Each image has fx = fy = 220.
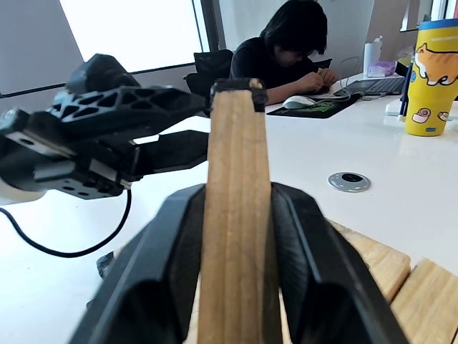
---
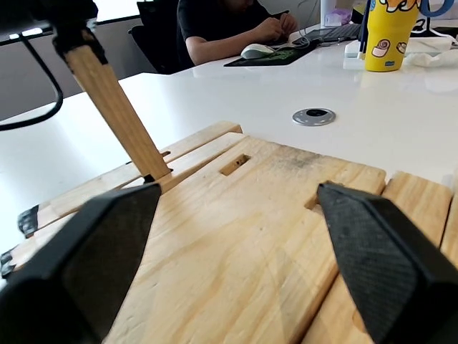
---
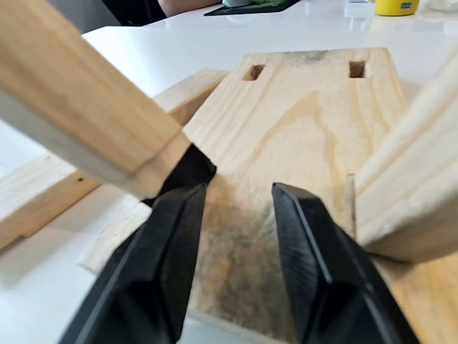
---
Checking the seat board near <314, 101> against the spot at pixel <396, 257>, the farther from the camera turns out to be the seat board near <314, 101>.
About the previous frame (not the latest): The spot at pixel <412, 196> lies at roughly 0.14 m from the camera.
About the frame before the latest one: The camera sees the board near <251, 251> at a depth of 0.12 m.
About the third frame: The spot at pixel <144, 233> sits 0.06 m from the camera.
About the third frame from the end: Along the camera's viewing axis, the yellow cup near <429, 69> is 0.39 m out.
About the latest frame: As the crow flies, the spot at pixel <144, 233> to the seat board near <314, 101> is 0.14 m.
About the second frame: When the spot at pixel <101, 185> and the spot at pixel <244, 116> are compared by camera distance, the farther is the spot at pixel <244, 116>.
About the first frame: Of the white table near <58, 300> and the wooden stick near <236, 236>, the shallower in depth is the wooden stick.
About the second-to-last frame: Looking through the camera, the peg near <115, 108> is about 0.17 m away.
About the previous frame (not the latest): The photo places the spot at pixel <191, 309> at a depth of 0.10 m.
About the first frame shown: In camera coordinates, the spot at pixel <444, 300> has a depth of 0.15 m.
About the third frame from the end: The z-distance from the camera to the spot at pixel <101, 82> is 0.15 m.
